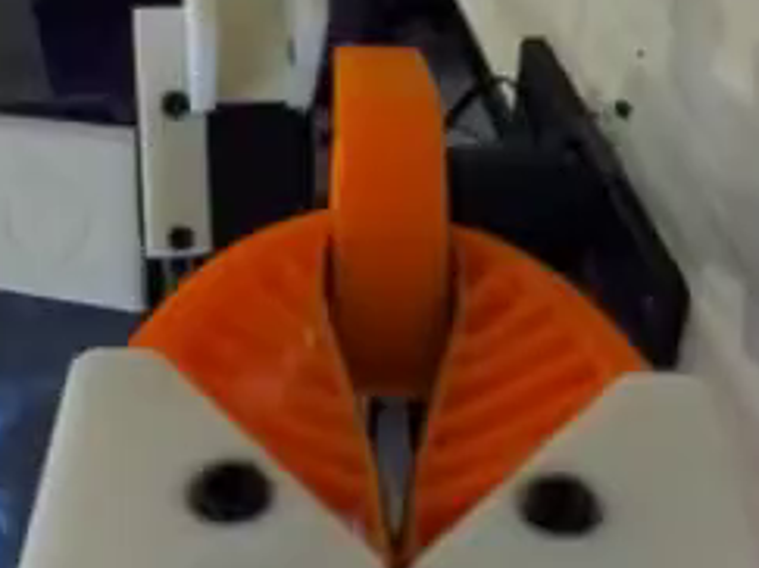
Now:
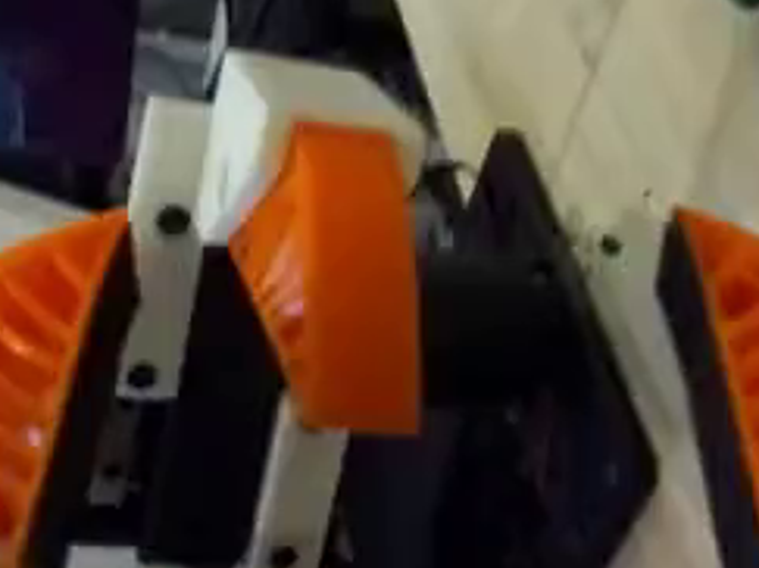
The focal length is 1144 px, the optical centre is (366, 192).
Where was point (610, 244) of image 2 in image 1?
[622, 108]
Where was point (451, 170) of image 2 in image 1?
[495, 84]
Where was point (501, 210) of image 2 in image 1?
[534, 104]
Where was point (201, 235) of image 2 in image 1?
[199, 111]
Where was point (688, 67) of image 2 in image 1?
out of view
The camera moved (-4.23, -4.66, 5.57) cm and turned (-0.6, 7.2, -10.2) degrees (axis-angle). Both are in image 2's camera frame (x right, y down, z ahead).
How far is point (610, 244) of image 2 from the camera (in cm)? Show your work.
In image 1: (622, 108)
Lens distortion: small
Corrected for the turn = (622, 108) rotated by (0.6, -7.2, 10.2) degrees = (487, 131)
Shift in x = 487 − 610 = -123 px
Pixels from centre = 487 − 366 = 121 px
Depth = (focal length × move right − pixels from centre × move ahead) / shift = (1144 × (-4.23) − 121 × 5.57) / (-123) = (-4839.12 − 673.97) / (-123) = -5513.09 / (-123) = 44.8 cm
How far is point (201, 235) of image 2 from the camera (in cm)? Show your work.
In image 1: (199, 111)
Lens distortion: small
Corrected for the turn = (199, 111) rotated by (0.6, -7.2, 10.2) degrees = (68, 55)
Shift in y = 55 − 235 = -180 px
Pixels from centre = 55 − 192 = -137 px
Depth = (focal length × move down − pixels from centre × move ahead) / shift = (1144 × (-4.66) − (-137) × 5.57) / (-180) = (-5331.04 − (-763.09)) / (-180) = -4567.95 / (-180) = 25.4 cm
